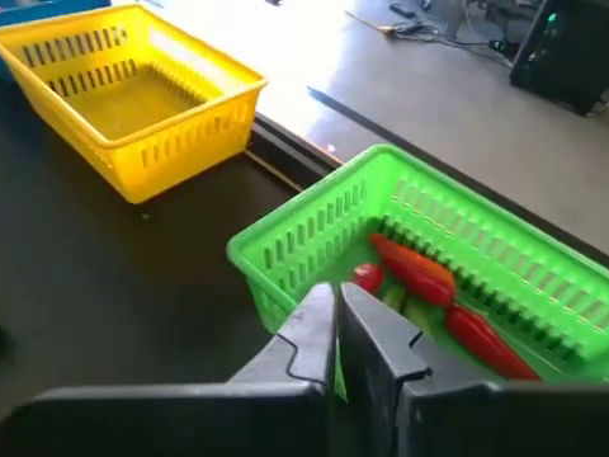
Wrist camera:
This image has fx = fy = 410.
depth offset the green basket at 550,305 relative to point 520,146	-1.7 meters
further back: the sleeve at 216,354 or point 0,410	no sleeve visible
